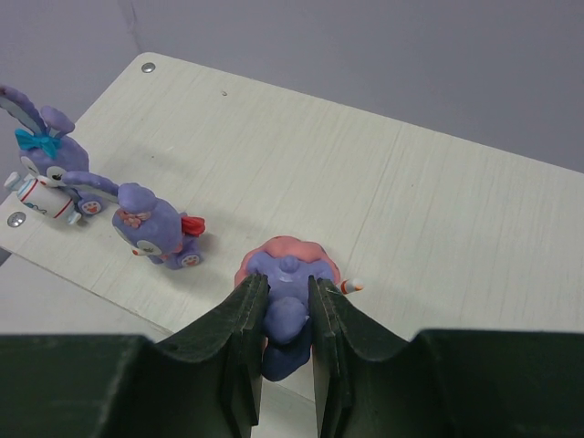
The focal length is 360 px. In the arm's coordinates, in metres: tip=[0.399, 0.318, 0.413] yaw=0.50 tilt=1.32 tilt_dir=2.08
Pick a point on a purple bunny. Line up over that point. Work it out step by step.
Purple bunny: at (49, 154)
Going straight down, the gripper lands at: (289, 299)
Gap right in the image ≈ -0.132 m
Gap up in the image ≈ 0.070 m
Image right, in the arm's axes = (cos(yaw), sin(yaw)) = (cos(0.50), sin(0.50)) = (0.878, 0.479)
Image up, in the arm's axes = (-sin(yaw), cos(yaw)) = (-0.479, 0.878)
Move = gap right · image right + gap up · image up = -0.132 · (0.878, 0.479) + 0.070 · (-0.479, 0.878) = (-0.149, -0.002) m
New position = tip + move = (0.399, 0.318) + (-0.149, -0.002) = (0.250, 0.316) m
Length of the move = √((-0.149)² + (-0.002)²) = 0.149 m
Lined up before the move (within 0.02 m)? 0.149 ≥ 0.02, so no
